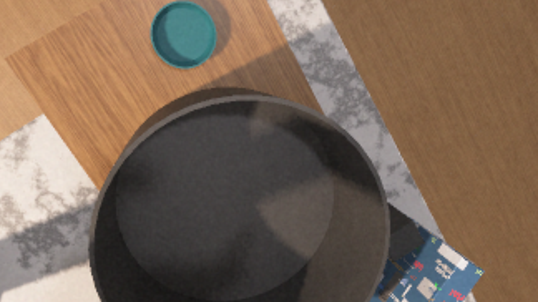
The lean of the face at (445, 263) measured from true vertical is 1°.
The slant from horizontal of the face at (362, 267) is 88°.
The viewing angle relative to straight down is 16°.
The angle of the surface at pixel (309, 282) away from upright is 2°.
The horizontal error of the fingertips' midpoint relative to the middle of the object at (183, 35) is 7.3 cm.
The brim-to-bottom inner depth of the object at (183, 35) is 1.2 cm.
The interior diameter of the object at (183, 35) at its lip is 5.4 cm.
